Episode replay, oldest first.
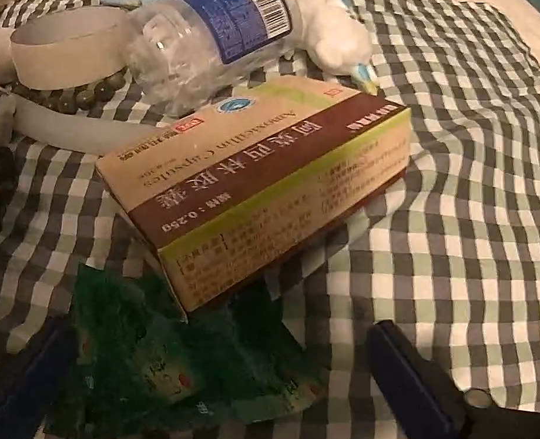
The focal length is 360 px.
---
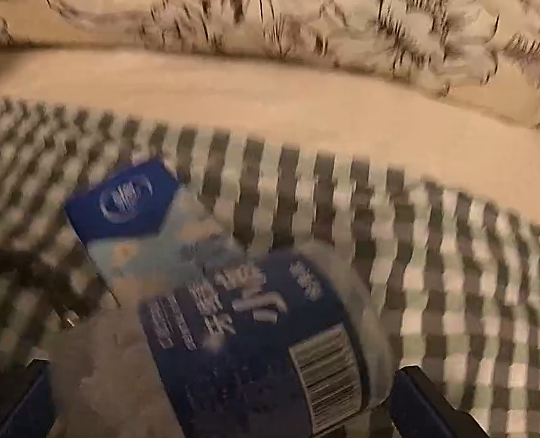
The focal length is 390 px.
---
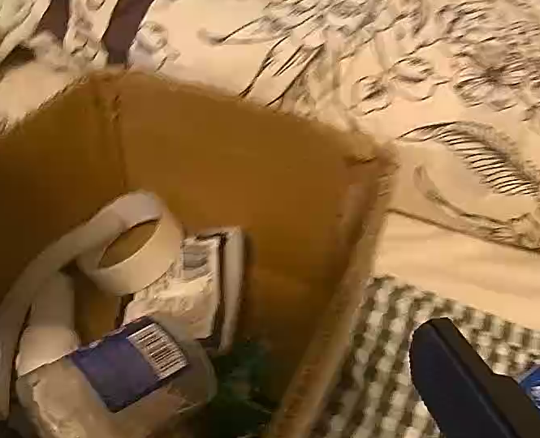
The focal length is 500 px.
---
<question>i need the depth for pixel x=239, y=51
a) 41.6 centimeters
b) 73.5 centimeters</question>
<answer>a</answer>
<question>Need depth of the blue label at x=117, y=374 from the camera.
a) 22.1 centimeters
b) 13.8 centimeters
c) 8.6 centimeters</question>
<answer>a</answer>
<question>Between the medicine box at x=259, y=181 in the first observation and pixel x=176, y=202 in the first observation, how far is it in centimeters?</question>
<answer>2.4 centimeters</answer>
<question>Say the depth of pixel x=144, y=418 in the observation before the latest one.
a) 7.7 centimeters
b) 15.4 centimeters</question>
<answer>a</answer>
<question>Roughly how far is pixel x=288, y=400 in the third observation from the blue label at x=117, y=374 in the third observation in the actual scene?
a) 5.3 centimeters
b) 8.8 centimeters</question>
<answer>b</answer>
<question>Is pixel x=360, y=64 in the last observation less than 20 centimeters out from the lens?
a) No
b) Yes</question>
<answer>a</answer>
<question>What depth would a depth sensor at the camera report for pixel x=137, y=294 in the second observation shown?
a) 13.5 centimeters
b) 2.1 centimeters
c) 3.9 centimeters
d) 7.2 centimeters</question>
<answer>a</answer>
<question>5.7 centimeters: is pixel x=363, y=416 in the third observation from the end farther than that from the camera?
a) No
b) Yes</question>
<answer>b</answer>
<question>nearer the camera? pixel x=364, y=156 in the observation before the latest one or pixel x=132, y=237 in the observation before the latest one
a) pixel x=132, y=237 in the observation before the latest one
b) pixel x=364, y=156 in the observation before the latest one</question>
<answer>a</answer>
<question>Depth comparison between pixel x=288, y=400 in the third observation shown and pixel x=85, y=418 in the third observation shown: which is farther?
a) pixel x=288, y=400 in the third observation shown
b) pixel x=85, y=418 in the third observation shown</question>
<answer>b</answer>
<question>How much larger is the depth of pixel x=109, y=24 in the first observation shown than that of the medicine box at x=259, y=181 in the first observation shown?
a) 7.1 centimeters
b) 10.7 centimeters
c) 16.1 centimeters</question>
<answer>b</answer>
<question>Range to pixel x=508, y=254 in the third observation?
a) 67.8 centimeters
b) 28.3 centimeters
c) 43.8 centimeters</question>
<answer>c</answer>
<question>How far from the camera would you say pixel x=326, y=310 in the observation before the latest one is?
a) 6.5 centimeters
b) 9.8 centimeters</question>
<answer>b</answer>
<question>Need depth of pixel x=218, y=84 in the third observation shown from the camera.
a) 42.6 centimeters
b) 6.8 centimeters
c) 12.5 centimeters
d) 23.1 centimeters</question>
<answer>a</answer>
